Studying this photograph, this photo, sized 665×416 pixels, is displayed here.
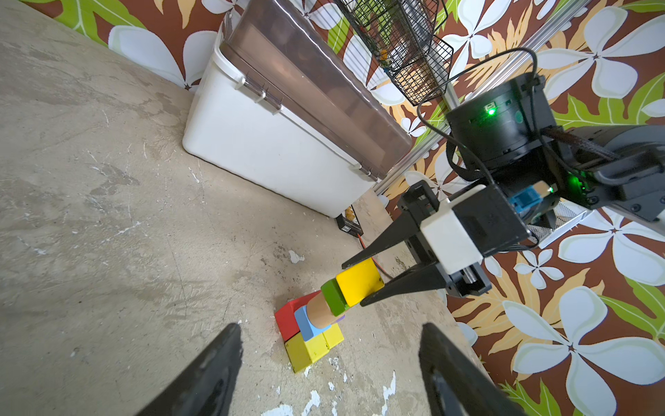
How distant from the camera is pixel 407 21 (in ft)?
1.659

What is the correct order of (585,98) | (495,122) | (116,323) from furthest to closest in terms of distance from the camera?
(585,98), (495,122), (116,323)

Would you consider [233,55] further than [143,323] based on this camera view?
Yes

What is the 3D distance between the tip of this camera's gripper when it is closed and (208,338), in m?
0.165

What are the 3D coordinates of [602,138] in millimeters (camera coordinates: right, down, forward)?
(223, -52, 191)

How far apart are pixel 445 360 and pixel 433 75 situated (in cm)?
68.7

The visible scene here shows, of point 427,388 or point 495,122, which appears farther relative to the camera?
point 495,122

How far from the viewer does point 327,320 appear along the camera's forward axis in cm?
23.0

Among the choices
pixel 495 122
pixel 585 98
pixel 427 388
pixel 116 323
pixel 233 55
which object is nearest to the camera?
pixel 427 388

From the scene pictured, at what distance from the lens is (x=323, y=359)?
0.904ft

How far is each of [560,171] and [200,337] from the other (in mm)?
338

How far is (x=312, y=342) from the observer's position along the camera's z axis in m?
0.242

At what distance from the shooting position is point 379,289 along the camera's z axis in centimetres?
21.9

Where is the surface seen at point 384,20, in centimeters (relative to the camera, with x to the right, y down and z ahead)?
(11.3, -36.7, 49.4)

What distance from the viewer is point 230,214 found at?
313 millimetres

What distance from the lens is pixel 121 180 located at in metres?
0.237

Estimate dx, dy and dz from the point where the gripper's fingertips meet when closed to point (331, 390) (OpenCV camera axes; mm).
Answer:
(1, 141, 164)

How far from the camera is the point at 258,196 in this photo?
38.1 centimetres

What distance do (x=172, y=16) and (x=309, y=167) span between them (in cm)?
32.1

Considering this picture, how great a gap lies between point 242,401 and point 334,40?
585 mm

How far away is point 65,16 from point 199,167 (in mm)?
289

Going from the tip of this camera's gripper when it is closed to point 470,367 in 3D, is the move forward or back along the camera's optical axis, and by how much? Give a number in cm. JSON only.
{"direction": "back", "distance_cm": 2.5}

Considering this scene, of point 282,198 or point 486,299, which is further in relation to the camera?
point 486,299

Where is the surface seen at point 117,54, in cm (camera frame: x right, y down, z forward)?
(-32.5, -21.3, 35.3)

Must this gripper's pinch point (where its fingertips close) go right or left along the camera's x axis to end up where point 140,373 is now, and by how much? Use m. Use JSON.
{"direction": "left", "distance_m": 0.132}

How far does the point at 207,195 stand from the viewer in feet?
1.002

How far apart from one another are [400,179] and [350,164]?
0.604 metres
